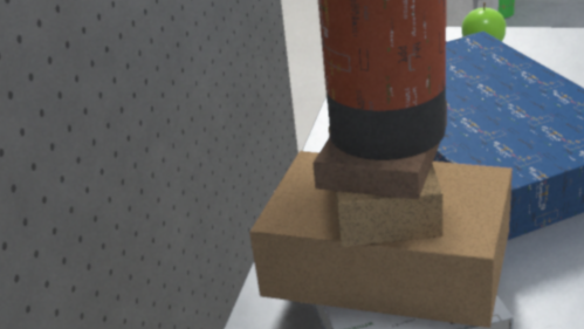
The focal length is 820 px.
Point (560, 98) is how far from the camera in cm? roughly 86.1 centimeters
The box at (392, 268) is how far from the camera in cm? roughly 61.0 centimeters
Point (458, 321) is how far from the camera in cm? roughly 61.6 centimeters
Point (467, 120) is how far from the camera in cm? roughly 84.2 centimeters
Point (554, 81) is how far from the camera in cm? roughly 89.7 centimeters
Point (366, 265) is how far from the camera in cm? roughly 61.6 centimeters
